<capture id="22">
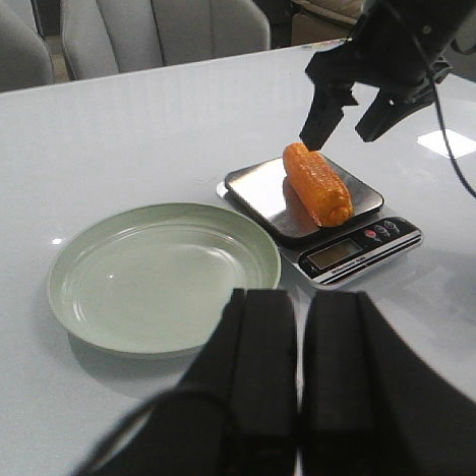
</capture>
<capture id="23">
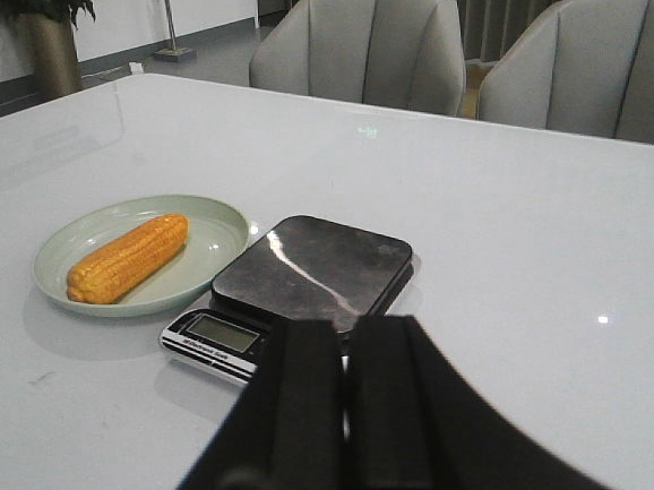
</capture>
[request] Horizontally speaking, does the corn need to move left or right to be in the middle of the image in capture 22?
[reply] left
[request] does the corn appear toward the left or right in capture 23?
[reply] left
